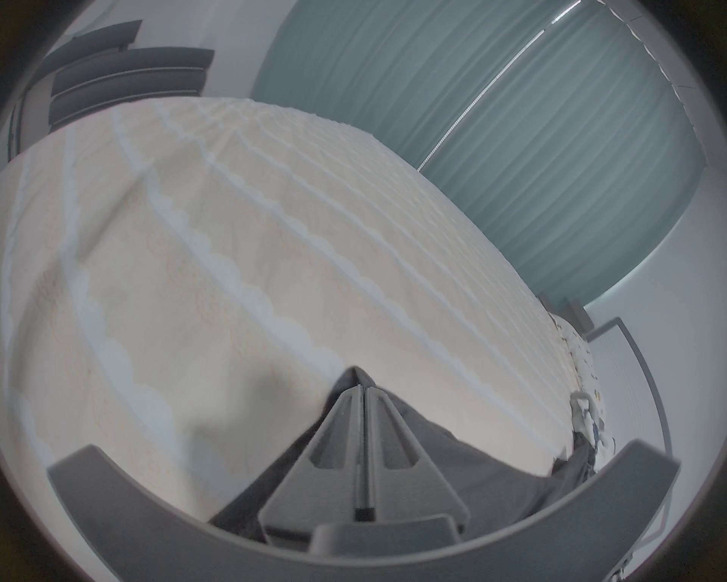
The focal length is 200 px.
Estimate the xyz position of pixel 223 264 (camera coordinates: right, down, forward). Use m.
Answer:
(-0.087, -0.017, 0.108)

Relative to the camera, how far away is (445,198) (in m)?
0.818

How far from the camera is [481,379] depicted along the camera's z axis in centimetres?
18.6

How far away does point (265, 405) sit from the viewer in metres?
0.081

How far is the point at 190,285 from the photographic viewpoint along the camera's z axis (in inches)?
3.50

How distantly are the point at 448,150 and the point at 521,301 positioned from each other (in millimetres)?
1011

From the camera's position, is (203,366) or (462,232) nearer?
(203,366)

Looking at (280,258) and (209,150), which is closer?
(280,258)

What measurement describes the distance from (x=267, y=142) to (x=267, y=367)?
12.24 inches

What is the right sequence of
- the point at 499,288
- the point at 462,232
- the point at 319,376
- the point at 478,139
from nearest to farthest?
the point at 319,376 → the point at 499,288 → the point at 462,232 → the point at 478,139

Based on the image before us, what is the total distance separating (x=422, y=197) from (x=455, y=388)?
0.514 meters

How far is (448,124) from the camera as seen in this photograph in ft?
2.969

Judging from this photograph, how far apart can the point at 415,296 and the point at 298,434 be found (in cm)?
16.3

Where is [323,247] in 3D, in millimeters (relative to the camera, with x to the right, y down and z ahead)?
(-34, -38, 167)

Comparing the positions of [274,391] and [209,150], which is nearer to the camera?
[274,391]

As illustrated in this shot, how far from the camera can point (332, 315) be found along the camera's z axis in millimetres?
133

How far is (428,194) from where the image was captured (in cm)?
61.0

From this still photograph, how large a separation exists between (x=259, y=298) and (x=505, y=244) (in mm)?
1528

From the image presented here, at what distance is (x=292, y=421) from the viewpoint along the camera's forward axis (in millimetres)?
83

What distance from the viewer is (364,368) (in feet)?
0.402

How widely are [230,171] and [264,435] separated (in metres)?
0.223

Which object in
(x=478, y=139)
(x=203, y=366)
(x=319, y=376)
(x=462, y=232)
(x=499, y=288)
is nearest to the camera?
(x=203, y=366)

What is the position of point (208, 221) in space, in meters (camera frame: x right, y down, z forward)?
(-0.112, -0.051, 0.116)
